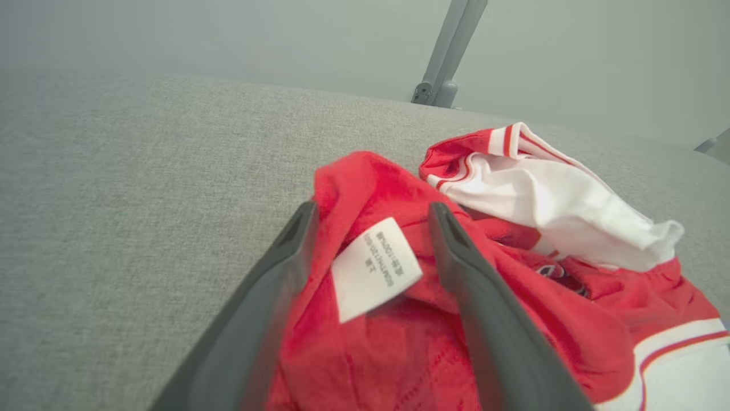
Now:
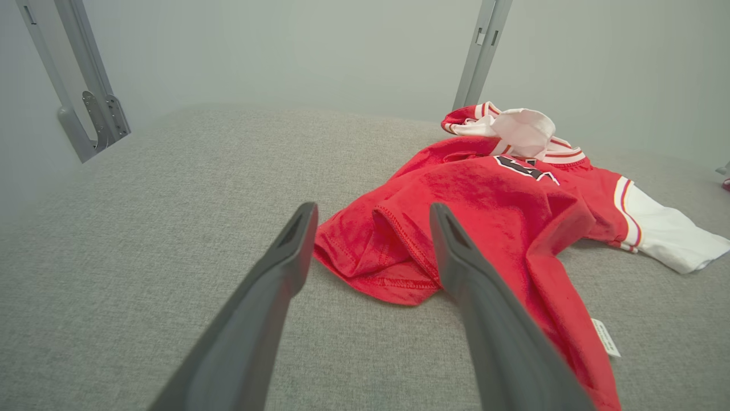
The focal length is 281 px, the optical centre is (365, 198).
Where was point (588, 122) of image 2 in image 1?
[598, 77]
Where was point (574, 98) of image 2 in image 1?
[590, 45]
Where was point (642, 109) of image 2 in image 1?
[661, 65]
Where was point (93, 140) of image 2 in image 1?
out of view
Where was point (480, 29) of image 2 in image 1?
out of view
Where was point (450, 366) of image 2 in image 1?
out of view
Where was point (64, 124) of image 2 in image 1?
out of view
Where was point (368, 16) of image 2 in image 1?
out of view
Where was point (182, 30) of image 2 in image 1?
out of view
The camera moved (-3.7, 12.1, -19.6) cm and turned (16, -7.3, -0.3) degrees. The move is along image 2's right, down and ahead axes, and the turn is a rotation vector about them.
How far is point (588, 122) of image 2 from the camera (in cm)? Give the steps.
Match in image 1: (598, 77)
Lens distortion: too large to triangulate
Depth by eye ~ 80.6 cm
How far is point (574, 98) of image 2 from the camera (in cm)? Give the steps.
Match in image 1: (590, 45)
Lens distortion: too large to triangulate
Depth by eye ~ 75.6 cm
